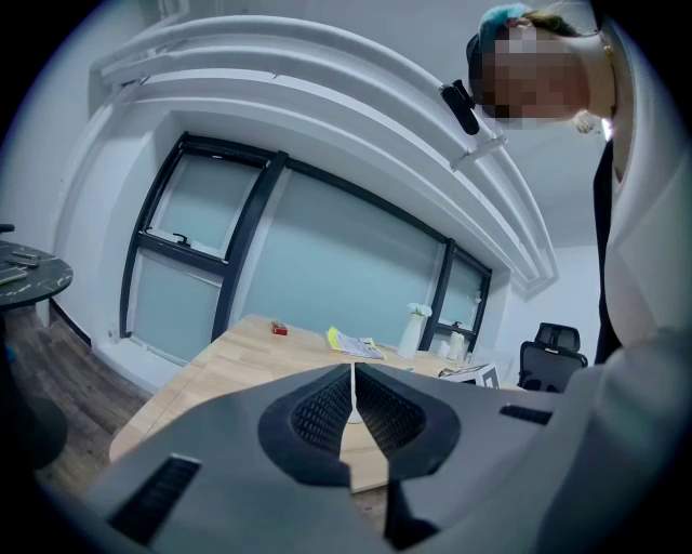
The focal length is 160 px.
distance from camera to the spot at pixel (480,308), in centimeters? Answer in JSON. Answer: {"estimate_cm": 166.3}
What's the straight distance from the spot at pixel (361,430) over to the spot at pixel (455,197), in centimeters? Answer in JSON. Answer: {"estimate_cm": 154.0}
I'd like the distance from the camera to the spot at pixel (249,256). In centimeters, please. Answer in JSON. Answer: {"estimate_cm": 97.6}
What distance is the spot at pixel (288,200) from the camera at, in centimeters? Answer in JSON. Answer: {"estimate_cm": 105.0}
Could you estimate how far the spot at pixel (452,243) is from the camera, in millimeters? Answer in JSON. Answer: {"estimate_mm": 1423}
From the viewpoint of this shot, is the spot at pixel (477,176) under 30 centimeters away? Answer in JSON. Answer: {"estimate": false}
